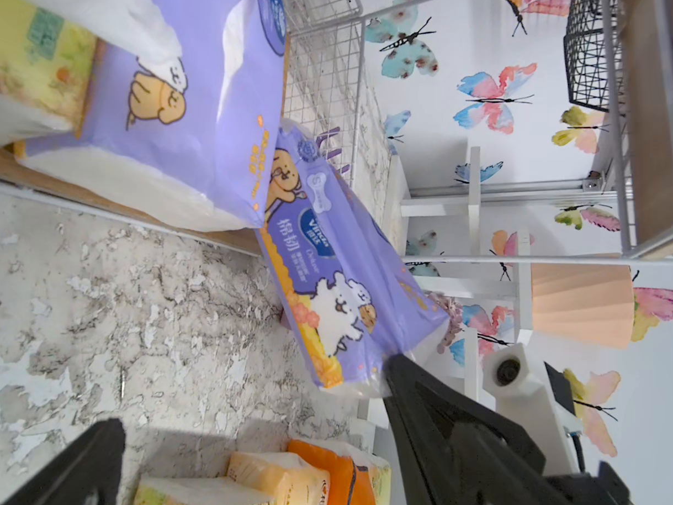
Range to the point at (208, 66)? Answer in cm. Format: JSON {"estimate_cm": 14.0}
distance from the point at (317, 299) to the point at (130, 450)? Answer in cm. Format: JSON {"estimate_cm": 13.2}
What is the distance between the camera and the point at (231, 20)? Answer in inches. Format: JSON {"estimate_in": 5.9}
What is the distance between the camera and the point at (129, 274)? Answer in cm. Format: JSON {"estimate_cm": 19.2}
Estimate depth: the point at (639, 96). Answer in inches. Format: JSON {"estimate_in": 8.5}
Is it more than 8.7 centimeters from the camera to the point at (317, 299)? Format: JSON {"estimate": true}
